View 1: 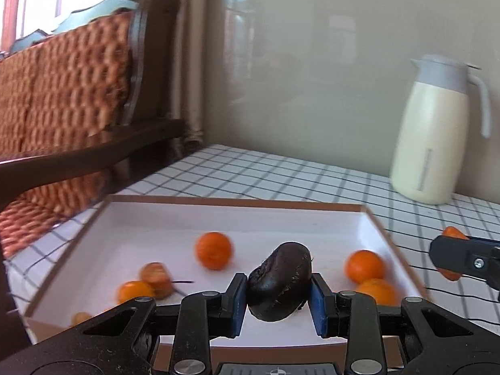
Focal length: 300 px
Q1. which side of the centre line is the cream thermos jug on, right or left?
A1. right

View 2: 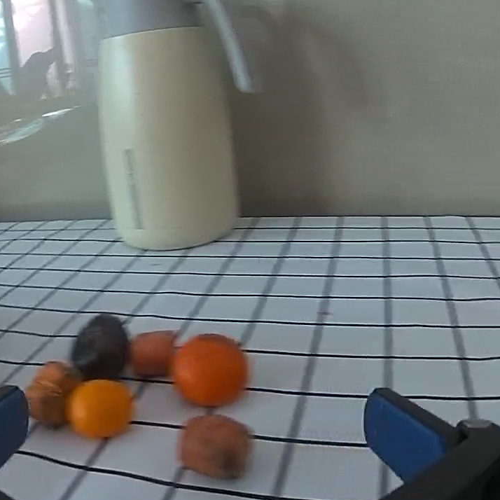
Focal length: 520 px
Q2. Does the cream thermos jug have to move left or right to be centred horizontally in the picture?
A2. right

